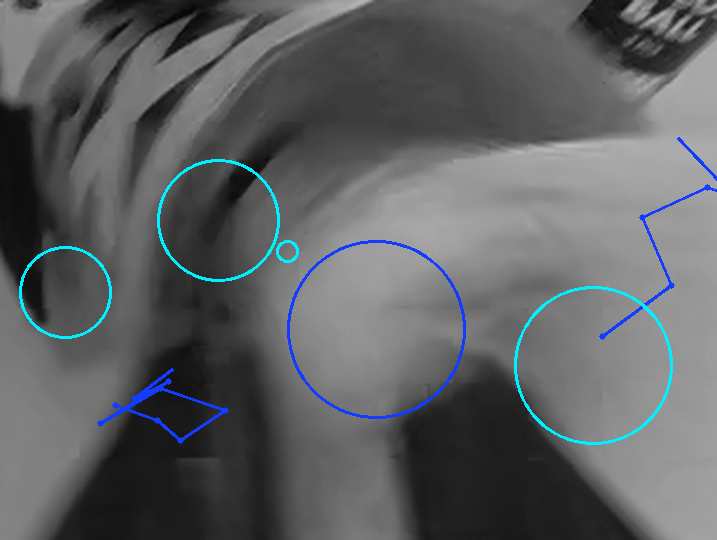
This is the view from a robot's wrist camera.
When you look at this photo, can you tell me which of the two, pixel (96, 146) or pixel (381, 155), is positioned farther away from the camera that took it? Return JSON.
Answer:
{"value": "pixel (96, 146)"}
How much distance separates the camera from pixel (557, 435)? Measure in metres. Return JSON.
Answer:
{"value_m": 0.075}
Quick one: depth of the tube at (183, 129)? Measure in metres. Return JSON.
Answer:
{"value_m": 0.099}
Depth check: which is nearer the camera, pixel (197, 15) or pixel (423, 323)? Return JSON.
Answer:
{"value": "pixel (423, 323)"}
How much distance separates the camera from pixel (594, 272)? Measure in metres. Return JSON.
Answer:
{"value_m": 0.088}
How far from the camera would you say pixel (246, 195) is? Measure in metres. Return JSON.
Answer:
{"value_m": 0.097}
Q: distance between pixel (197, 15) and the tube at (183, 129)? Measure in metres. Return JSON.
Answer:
{"value_m": 0.037}
